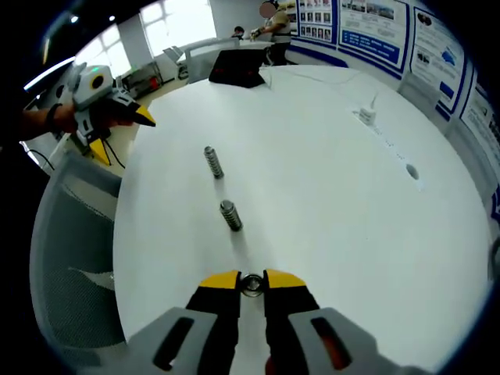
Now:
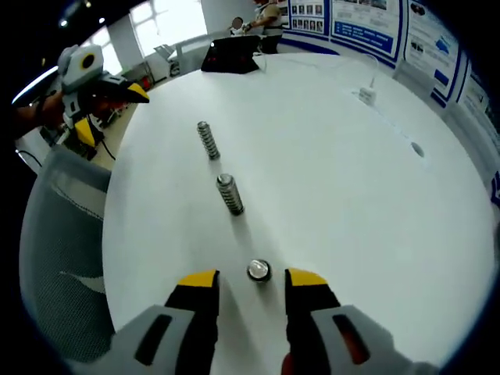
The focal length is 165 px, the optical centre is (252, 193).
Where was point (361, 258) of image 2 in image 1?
[341, 274]
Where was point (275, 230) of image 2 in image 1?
[268, 245]
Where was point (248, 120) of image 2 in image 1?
[250, 140]
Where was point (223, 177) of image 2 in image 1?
[225, 204]
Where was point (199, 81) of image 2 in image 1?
[206, 93]
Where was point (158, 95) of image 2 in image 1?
[166, 103]
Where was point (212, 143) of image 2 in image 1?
[217, 165]
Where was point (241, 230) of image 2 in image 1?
[239, 243]
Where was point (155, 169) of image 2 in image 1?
[163, 181]
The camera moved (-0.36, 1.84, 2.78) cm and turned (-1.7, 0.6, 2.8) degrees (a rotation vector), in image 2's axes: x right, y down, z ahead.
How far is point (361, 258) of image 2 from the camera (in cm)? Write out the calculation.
Same point in image 1: (341, 274)
Lens distortion: too large to triangulate
Depth by eye ≈ 13.2 cm
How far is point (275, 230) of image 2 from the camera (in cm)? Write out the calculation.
Same point in image 1: (268, 245)
Lens distortion: small
Corrected for the turn = (268, 245) rotated by (1.7, -0.6, -2.8) degrees = (269, 239)
Disparity in y = 239 − 230 = 9 px, too small to triangulate
Depth by eye ≈ 16.0 cm
